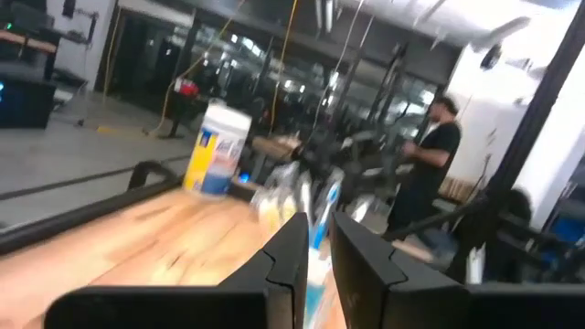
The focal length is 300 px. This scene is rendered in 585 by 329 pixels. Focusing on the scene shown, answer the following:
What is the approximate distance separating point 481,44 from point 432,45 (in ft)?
2.211

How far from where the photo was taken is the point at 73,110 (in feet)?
13.286

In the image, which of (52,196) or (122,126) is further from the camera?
(122,126)

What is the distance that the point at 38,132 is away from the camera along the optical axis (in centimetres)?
292.2

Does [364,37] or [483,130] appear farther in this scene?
[364,37]

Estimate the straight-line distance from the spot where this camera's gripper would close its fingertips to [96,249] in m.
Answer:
0.402

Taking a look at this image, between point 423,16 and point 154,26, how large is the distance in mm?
4302

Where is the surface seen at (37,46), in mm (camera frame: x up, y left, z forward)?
(1242, 2639, 3005)

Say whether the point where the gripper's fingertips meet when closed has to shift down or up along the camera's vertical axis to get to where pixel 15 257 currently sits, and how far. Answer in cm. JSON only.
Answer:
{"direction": "down", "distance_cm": 8.2}

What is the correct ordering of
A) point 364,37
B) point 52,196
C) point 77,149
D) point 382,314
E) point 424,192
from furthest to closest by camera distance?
1. point 364,37
2. point 77,149
3. point 424,192
4. point 52,196
5. point 382,314

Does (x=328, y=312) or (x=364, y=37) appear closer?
(x=328, y=312)

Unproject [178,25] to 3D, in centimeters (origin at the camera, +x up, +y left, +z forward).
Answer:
(240.4, 195.6, 497.0)

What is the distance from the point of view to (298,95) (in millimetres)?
5028

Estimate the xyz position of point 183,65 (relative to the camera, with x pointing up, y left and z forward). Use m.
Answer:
(1.733, 1.889, 5.011)

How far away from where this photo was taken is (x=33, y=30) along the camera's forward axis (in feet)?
10.616

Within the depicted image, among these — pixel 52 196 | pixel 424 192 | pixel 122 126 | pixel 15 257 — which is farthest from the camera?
pixel 122 126

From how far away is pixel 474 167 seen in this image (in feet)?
14.653

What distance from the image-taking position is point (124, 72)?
16.708 feet

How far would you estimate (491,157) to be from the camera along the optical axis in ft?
14.228

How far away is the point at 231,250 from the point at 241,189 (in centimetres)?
31.9

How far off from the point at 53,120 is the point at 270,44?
323.6 centimetres

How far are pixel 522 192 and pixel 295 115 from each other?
3436 millimetres

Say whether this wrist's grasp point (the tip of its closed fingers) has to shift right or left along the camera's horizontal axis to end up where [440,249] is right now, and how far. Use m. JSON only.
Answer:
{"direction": "right", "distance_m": 1.136}

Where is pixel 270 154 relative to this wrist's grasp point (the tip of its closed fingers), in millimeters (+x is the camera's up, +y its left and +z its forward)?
(104, 177, 1937)

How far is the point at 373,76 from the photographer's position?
4887mm

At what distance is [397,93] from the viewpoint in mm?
4809

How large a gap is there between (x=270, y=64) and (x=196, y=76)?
1255 mm
